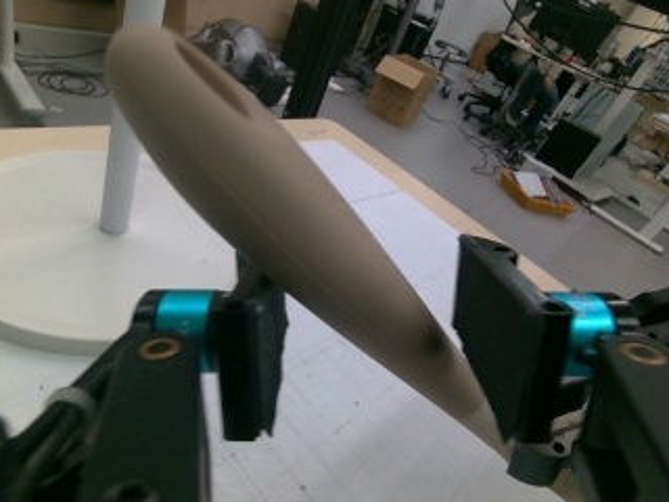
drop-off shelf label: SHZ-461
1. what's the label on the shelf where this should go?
the shelf label is SHZ-461.
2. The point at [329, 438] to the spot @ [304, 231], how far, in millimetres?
~220 millimetres
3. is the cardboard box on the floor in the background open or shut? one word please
open
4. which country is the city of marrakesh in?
morocco
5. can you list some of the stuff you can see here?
gripper fingers, a long handle-like object, a table, a white pole on a round base, a box, office chairs, cables
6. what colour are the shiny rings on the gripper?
bright blue, kind of teal
